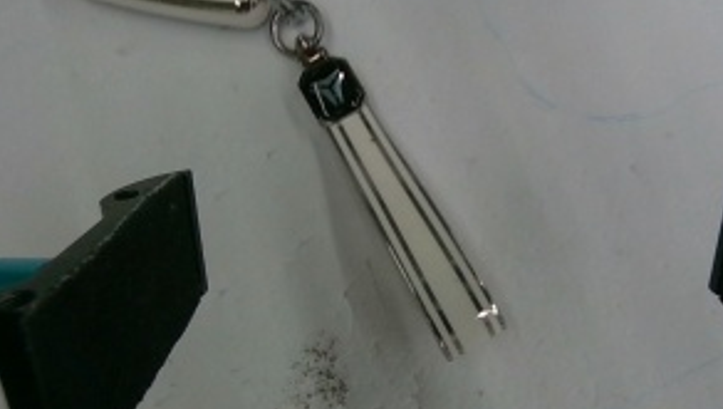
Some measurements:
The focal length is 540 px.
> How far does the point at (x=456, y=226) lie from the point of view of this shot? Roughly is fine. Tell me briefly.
Maybe 156 millimetres.
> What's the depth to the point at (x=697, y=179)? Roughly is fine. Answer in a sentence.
I'd estimate 154 millimetres.
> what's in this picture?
a keychain with a white and silver strip and a black emblem piece lies on a smudged white surface, with dark gripper jaws at the left and right edges.
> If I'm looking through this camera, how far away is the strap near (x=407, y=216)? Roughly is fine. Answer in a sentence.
That's 153 millimetres.
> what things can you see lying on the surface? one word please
keychain
